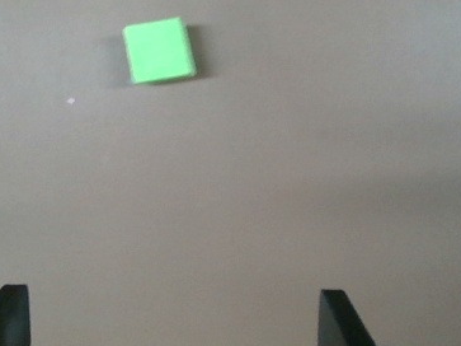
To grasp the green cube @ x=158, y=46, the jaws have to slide left.
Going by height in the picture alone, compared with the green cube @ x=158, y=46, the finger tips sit lower.
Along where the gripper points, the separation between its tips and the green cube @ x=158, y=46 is 357 millimetres.
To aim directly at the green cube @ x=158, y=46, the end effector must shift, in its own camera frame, up.
